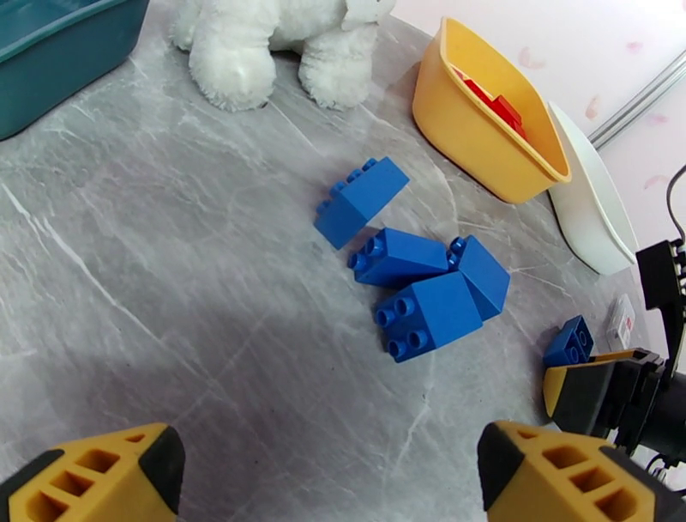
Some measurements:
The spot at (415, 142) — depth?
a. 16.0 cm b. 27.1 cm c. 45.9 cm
b

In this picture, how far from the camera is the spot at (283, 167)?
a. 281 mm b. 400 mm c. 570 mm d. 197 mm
d

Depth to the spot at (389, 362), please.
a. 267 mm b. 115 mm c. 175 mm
c

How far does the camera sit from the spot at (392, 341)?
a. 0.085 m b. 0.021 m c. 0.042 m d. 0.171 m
d

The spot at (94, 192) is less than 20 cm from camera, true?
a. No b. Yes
b

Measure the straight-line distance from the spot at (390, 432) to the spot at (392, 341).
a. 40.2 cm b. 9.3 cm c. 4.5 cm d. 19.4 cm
c

